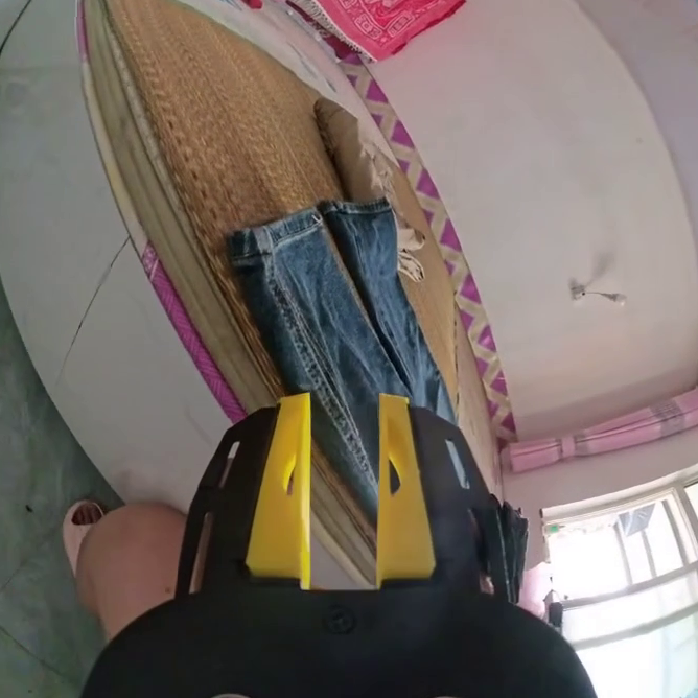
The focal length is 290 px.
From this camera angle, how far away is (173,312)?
0.232 m

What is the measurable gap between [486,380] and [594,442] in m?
1.359

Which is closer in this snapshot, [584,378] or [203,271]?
[203,271]

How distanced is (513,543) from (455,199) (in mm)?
2506

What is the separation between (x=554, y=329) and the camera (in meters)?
2.473

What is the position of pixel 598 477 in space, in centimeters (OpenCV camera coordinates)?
(249.2, 116.3, 209.7)

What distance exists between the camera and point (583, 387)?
254.6 centimetres

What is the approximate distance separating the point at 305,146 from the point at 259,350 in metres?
0.500

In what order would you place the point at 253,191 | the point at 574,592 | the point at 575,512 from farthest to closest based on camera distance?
the point at 575,512
the point at 574,592
the point at 253,191

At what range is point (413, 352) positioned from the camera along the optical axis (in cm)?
66.9

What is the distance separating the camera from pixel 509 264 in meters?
2.379

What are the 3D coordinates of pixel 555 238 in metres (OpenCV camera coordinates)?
(1.778, -1.023, 2.135)

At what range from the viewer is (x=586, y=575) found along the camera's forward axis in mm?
1516

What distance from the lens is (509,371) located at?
109.44 inches

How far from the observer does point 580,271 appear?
7.111 feet

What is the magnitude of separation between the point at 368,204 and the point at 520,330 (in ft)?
8.502

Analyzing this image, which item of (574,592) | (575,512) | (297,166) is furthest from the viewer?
(575,512)

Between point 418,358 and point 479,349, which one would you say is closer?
point 418,358

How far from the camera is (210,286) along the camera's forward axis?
232mm

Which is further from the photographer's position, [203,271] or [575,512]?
[575,512]

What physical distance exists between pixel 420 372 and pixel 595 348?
2.884 m

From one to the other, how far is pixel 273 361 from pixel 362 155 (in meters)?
0.602

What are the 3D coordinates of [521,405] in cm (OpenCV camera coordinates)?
(189.9, 57.2, 286.0)
